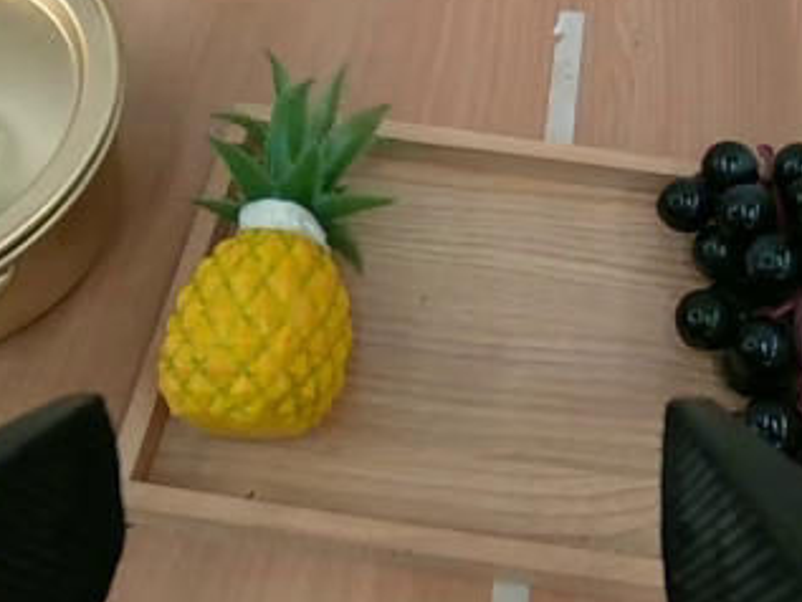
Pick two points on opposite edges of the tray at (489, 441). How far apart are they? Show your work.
True span ≈ 15.9 cm
Edges: (406, 561), (472, 136)
Span in pixels = √((472 - 406)² + (561 - 136)²) = 430 px
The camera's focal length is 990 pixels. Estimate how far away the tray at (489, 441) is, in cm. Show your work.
Distance = focal length · true span / span in pixels = 990 · 15.9 / 430 = 36.6 cm
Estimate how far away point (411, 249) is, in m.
0.38
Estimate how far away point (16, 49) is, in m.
0.35
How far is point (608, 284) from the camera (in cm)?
37.1
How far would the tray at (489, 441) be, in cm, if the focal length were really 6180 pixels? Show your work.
Distance = focal length · true span / span in pixels = 6180 · 15.9 / 430 = 228.5 cm
